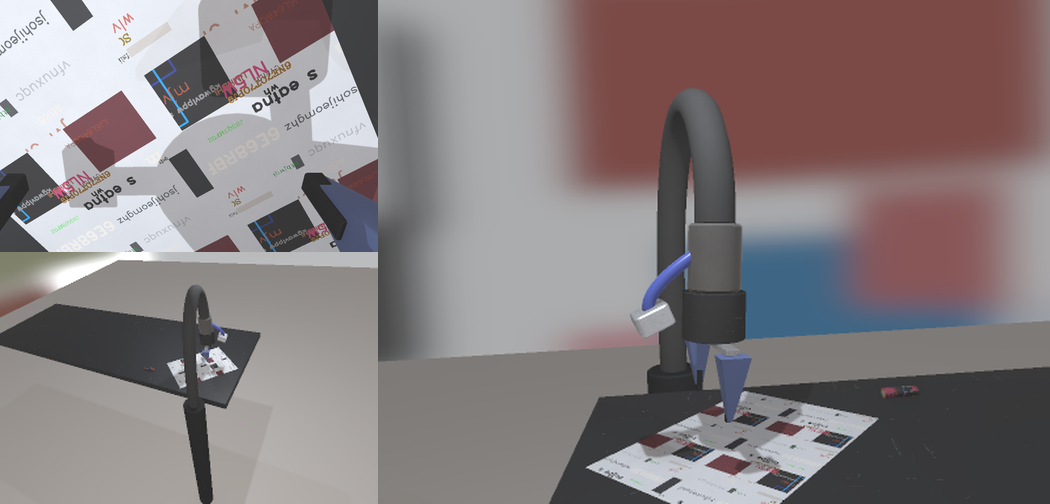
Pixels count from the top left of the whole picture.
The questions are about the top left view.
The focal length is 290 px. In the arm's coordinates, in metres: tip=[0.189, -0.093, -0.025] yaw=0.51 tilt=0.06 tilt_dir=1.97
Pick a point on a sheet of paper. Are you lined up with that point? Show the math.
Sheet of paper: at (161, 121)
Spot straight below the gripper: (166, 124)
Offset right in the picture ≈ -0.003 m
Offset up in the picture ≈ 0.001 m
Picture right, in the arm's axes = (cos(yaw), sin(yaw)) = (cos(0.51), sin(0.51)) = (0.873, 0.488)
Picture up, in the arm's axes = (-sin(yaw), cos(yaw)) = (-0.488, 0.873)
Move = offset right × picture right + offset up × picture up = -0.003 × (0.873, 0.488) + 0.001 × (-0.488, 0.873) = (-0.003, -0.001) m
Goal = tip + move = (0.189, -0.093) + (-0.003, -0.001) = (0.186, -0.094) m
Length of the move = √((-0.003)² + (-0.001)²) = 0.003 m
Lined up (within 0.02 m)? 0.003 < 0.02, so yes
